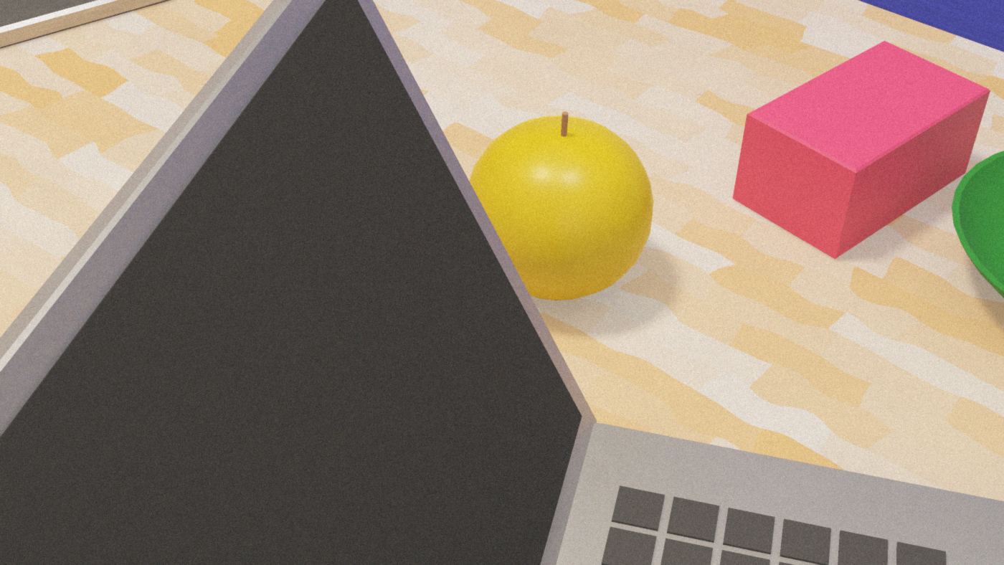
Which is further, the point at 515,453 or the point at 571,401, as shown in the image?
the point at 571,401

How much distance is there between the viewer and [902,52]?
0.633 m

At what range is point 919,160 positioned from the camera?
59.5cm

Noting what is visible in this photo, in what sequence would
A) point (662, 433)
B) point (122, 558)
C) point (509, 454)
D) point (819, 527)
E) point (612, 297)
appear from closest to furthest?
point (122, 558)
point (509, 454)
point (819, 527)
point (662, 433)
point (612, 297)

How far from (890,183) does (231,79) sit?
34.9 centimetres

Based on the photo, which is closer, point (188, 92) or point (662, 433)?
point (662, 433)

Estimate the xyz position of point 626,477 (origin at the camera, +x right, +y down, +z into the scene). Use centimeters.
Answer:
(4.4, 6.9, 46.9)

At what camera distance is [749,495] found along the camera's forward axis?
1.523ft

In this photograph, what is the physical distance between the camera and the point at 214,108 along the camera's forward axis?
32.3 cm

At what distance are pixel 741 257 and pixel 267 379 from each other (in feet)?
1.032

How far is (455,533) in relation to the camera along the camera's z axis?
384 millimetres

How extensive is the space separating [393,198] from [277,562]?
12.2cm

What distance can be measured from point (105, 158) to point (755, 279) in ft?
1.012

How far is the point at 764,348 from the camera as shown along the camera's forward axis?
54.1 centimetres

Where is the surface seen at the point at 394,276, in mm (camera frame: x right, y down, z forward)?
(-31, -2, 382)

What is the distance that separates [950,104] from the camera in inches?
23.57

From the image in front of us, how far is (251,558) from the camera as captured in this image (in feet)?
0.989
